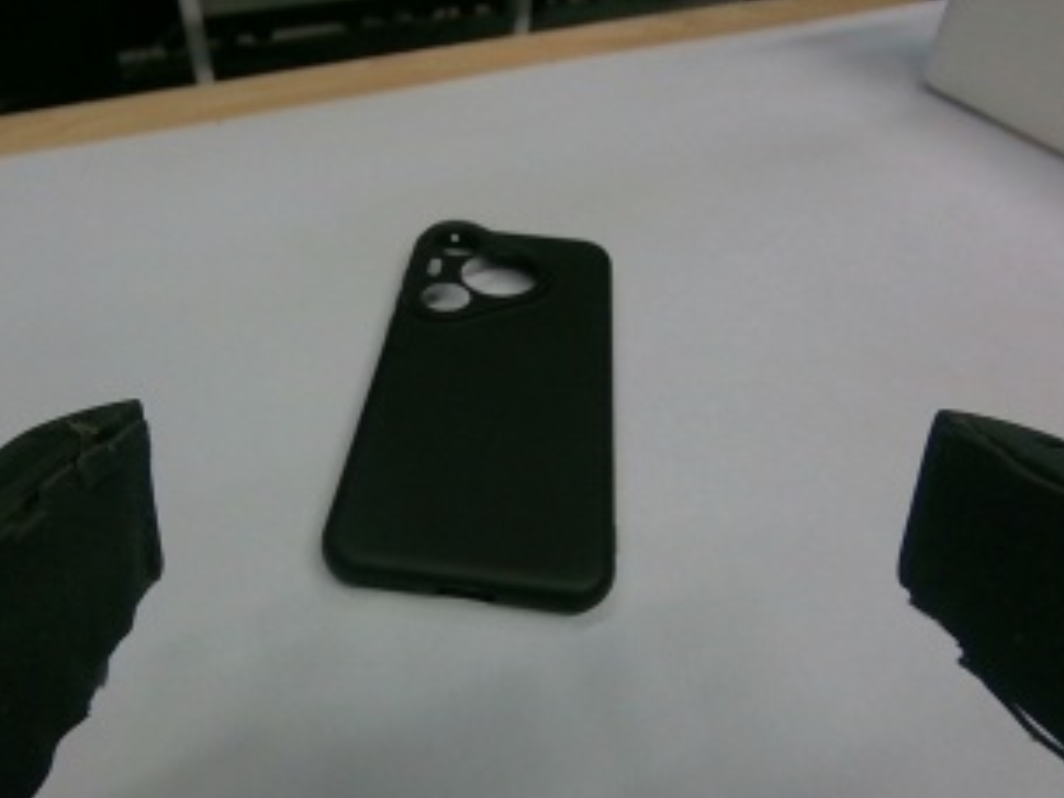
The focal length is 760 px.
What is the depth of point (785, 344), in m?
0.277
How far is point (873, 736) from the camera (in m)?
0.177
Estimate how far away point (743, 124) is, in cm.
40.5
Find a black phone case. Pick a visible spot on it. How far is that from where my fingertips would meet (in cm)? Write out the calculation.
Where the fingertips would meet: at (523, 457), depth ≈ 11.4 cm
Black phone case: at (470, 516), depth ≈ 20.7 cm
Ahead = object depth − fingertip depth = 20.7 − 11.4 = 9.3 cm
Right of the fingertips ≈ -0.6 cm
Down from the fingertips ≈ 2.2 cm
Total distance = √(ahead² + right² + down²) = √(9.3² + (-0.6)² + 2.2²) = 9.6 cm
